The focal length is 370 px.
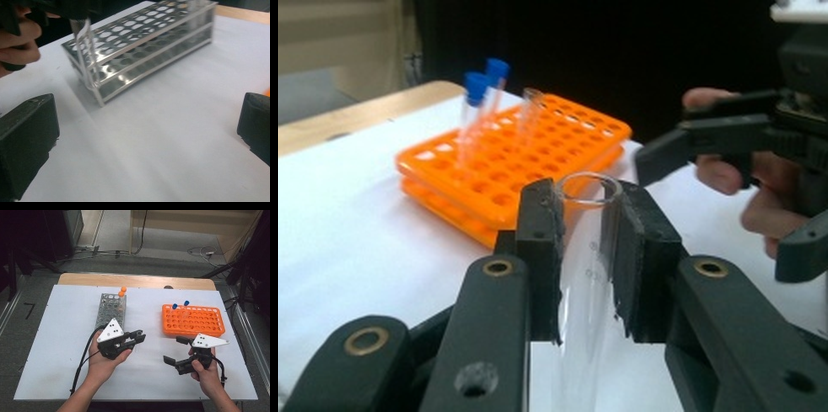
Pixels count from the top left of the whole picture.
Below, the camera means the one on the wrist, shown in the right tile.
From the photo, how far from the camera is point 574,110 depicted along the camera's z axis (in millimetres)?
448

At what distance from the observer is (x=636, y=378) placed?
239 mm

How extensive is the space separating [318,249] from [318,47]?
4.912ft

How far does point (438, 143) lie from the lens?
34.1 centimetres

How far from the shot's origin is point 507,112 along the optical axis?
416mm

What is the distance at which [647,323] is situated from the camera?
8.4 centimetres

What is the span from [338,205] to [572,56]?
100.1 cm

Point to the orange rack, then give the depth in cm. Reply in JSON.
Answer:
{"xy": [523, 155], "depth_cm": 34.5}

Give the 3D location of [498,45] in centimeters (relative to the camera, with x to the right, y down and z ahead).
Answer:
(-19.4, -57.5, 132.6)

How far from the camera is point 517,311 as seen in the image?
6.1 centimetres

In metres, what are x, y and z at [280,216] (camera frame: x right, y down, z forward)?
(-0.224, 0.009, 0.298)

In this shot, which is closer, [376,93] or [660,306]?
[660,306]

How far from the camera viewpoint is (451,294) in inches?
10.50

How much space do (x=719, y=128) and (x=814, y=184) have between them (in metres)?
0.064

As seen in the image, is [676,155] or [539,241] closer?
[539,241]

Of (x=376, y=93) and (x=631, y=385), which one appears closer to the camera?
(x=631, y=385)

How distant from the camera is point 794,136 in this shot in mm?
198

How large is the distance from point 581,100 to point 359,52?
1023 millimetres
